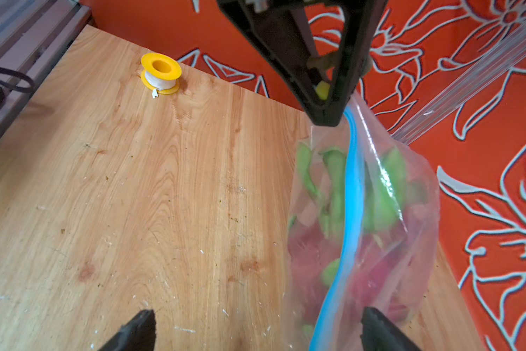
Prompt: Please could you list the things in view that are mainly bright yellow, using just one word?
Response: Spool

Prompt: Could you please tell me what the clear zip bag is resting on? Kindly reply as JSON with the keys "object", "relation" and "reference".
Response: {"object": "clear zip bag", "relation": "on", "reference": "wooden surface"}

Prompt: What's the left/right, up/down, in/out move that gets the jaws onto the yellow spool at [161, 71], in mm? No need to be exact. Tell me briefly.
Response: Estimate: 160 millimetres left, 74 millimetres up and 354 millimetres forward.

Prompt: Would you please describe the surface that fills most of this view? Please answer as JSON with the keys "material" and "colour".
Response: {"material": "wood or wood-look", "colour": "light brown"}

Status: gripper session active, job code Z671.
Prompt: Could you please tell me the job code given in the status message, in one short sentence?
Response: The job code is Z671.

